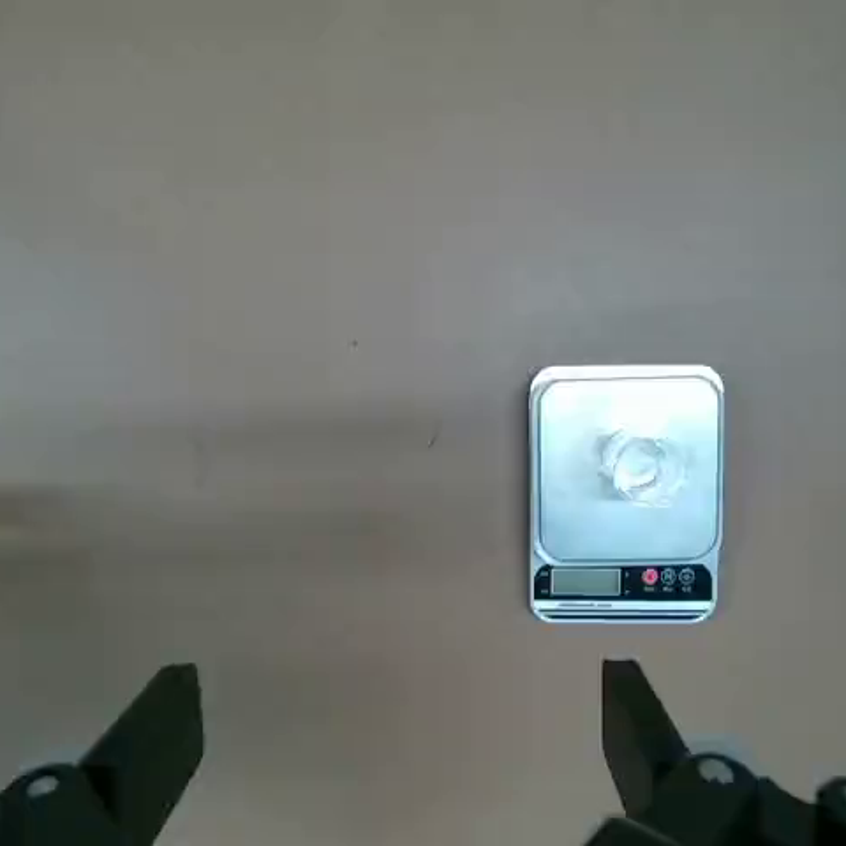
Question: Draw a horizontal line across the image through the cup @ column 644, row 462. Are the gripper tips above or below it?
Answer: below

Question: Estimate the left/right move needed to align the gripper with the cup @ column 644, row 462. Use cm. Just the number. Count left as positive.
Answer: -15.6

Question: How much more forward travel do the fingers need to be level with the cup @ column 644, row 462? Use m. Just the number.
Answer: 0.356

